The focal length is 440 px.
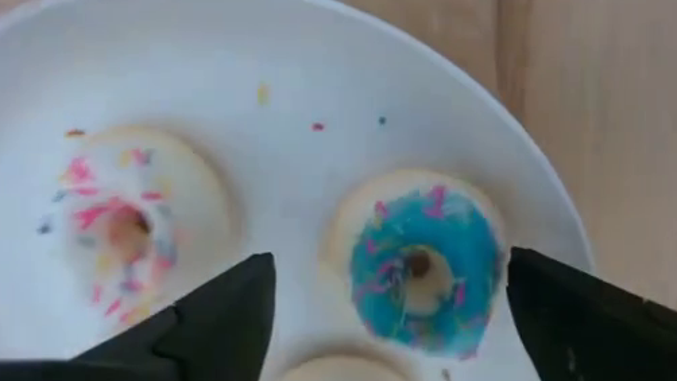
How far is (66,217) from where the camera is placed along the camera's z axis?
0.129 m

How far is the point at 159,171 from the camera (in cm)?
12.0

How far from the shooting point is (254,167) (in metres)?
0.118

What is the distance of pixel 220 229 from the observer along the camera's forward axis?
12.6 centimetres

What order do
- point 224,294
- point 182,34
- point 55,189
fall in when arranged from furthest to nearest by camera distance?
point 55,189, point 182,34, point 224,294

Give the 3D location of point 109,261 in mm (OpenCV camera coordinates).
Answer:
(-69, 22, 133)

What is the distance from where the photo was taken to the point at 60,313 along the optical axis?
142 millimetres

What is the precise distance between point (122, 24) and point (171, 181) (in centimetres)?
4.1

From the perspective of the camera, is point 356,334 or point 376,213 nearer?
point 376,213

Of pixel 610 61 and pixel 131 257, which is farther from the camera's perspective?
pixel 131 257

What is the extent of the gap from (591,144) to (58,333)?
6.76 inches

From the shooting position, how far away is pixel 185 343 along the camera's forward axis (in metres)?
0.063

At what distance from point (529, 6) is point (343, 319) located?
0.099 m

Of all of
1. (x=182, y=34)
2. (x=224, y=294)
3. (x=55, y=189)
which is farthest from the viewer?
(x=55, y=189)

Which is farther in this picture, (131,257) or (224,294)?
(131,257)

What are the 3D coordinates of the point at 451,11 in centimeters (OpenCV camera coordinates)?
(2.7, -4.2, 10.2)

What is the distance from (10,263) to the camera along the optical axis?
0.448ft

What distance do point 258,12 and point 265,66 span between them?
1.5 centimetres

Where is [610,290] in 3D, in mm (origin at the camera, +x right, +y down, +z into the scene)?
(50, 18, 79)

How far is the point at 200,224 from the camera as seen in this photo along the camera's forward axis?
12.5 cm

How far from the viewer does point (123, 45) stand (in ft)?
0.342

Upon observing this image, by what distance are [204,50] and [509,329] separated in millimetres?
110

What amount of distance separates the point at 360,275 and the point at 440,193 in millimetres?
29
